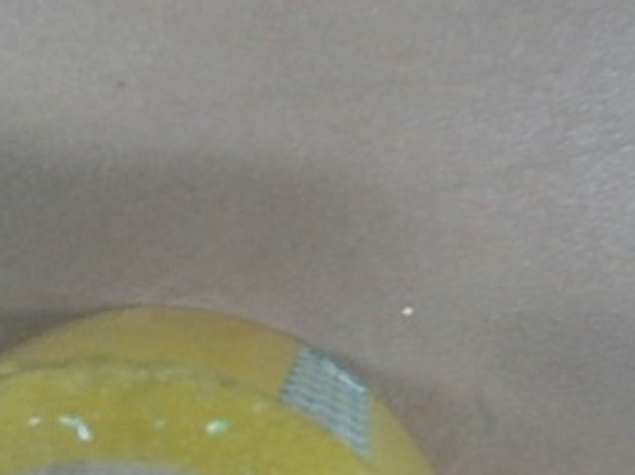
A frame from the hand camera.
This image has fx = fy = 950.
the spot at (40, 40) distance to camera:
15.8 cm.
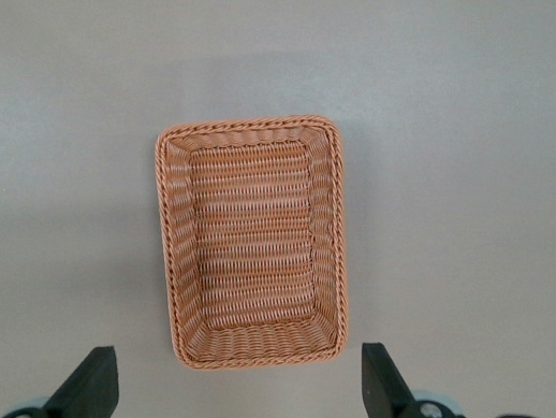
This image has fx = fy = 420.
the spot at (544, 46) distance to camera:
58.4 cm.
